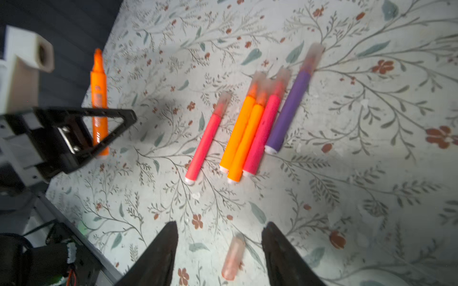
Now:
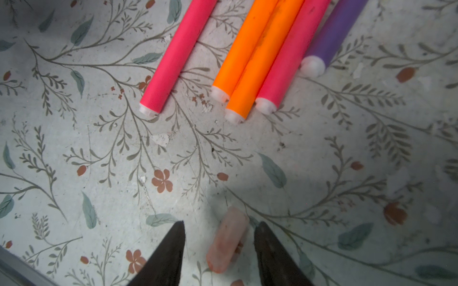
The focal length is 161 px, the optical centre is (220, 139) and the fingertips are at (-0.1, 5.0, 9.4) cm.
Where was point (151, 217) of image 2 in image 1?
[191, 245]
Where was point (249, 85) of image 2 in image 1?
[238, 163]
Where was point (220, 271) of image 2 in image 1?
[229, 278]
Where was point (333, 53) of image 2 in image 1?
[282, 140]
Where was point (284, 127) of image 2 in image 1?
[261, 184]
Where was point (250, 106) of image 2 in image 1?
[240, 174]
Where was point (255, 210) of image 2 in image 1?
[249, 239]
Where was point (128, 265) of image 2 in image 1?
[179, 279]
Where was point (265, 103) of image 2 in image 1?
[246, 172]
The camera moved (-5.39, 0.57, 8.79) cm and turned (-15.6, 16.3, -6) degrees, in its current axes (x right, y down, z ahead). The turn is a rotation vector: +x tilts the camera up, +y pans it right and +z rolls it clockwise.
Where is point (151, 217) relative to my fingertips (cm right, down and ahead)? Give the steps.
Match in image 1: (191, 245)
Lens distortion: small, but non-square pixels can throw off triangulation
Depth by eye ~ 12.6 cm
Right of the camera ~ -5.4 cm
Down from the camera ~ 5.7 cm
Offset = (right, down, depth) - fingertips = (-5.4, 5.7, 12.6) - (-0.1, 5.0, 9.4) = (-5.3, 0.7, 3.2) cm
Between the fingers? no
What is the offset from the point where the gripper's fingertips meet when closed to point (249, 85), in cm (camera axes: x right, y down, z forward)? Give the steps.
Match in image 1: (238, 163)
Lens distortion: small
With the camera's turn undone = (238, 163) rotated by (15.6, -16.3, 6) degrees = (191, 118)
Disparity in x = 191 - 249 = -58 px
Pixels from centre = 191 - 220 = -29 px
Depth = (focal length * move right - pixels from centre * move ahead) / disparity = (161 * (-5.39) - (-29) * 8.79) / (-58) = (-867.79 - (-254.91)) / (-58) = -612.88 / (-58) = 10.6 cm
Right of the camera ~ 1.9 cm
Down from the camera ~ -3.3 cm
Offset = (right, down, depth) - fingertips = (1.9, -3.3, 10.6) - (-0.1, 5.0, 9.4) = (2.0, -8.3, 1.2) cm
Between the fingers? no
